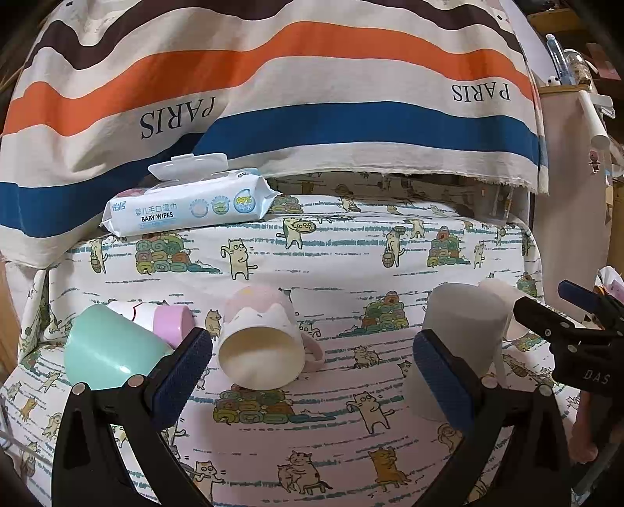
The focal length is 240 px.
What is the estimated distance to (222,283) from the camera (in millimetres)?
275

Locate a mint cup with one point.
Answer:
(105, 351)

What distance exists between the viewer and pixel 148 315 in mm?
219

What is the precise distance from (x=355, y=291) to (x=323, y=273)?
5.3 cm

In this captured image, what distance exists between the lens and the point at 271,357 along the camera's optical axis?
231 millimetres

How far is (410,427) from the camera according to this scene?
0.161 meters

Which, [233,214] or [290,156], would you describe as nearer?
[233,214]

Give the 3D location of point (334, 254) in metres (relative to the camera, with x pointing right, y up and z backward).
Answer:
(0.029, 0.007, -0.292)

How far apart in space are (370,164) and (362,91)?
11.4cm

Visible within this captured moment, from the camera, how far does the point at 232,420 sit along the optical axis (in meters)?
0.172

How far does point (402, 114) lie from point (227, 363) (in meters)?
0.389

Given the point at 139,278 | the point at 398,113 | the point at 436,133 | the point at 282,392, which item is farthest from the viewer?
the point at 436,133

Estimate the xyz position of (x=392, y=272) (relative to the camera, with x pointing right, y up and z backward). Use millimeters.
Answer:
(113, -16, -316)

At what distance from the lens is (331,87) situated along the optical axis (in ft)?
0.902

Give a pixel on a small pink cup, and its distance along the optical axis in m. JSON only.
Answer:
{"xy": [172, 322], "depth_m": 0.223}

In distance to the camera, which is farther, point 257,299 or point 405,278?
point 405,278

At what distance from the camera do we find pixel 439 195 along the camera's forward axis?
1.556 feet

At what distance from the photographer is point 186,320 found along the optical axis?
0.794 feet

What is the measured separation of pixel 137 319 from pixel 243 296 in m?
0.129
